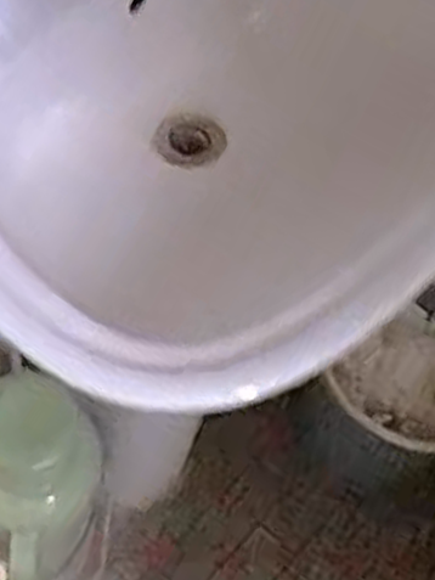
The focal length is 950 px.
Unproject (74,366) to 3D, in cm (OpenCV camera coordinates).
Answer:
(-7.8, 4.1, 51.9)

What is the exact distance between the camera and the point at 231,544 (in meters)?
1.286

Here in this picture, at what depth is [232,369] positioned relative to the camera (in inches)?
20.85

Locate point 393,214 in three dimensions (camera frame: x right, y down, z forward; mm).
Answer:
(149, -66, 824)

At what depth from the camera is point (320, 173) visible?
855 mm

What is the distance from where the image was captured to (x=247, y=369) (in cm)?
53.2

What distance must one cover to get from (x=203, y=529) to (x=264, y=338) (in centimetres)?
79.9

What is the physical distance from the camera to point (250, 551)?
1.282 meters

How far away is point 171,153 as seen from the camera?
2.602 ft

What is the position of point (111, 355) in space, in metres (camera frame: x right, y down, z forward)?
(-0.059, 0.035, 0.527)

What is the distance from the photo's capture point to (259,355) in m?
0.539

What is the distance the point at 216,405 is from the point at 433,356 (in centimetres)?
77.0

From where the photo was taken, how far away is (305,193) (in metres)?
0.862

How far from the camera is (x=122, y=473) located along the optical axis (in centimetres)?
131.5

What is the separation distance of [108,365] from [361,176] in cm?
39.2
